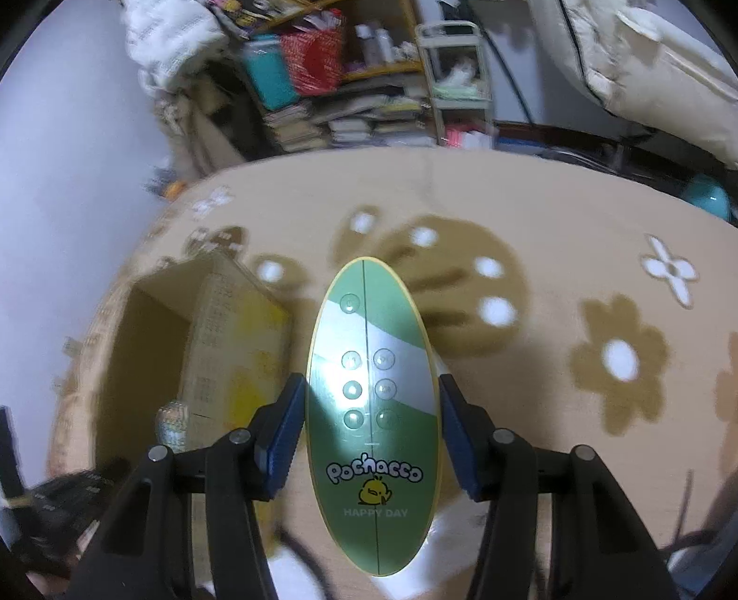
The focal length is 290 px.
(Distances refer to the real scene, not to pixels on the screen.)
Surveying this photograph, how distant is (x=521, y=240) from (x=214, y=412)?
0.293 metres

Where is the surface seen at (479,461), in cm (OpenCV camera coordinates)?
(3.0, 4.4, 6.6)

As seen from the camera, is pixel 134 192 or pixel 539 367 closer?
pixel 539 367

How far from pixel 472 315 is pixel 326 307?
150mm

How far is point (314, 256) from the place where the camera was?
31.1cm

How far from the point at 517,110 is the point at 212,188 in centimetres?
117.3

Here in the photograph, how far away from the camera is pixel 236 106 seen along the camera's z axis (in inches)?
39.02

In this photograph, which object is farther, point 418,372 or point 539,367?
point 539,367

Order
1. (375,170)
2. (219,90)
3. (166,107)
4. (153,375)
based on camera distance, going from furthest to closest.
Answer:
(219,90)
(166,107)
(375,170)
(153,375)

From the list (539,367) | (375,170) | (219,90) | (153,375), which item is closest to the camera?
(539,367)

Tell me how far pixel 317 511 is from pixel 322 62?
1.060 meters

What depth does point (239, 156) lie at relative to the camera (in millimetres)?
1062

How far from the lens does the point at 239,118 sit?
1.038 meters

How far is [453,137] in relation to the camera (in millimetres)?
929

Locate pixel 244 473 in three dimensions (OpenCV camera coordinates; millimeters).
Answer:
(-33, 46, 62)

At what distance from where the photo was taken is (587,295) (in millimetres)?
202

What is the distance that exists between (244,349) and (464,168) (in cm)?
32.9

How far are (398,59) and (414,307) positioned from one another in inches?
42.10

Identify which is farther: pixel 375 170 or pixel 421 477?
pixel 375 170

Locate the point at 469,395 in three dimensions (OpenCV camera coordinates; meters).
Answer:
(0.073, 0.070, 0.196)

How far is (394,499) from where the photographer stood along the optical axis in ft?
0.304

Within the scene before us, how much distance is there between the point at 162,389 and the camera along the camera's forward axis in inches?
9.40

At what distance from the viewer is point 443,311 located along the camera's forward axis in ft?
0.776
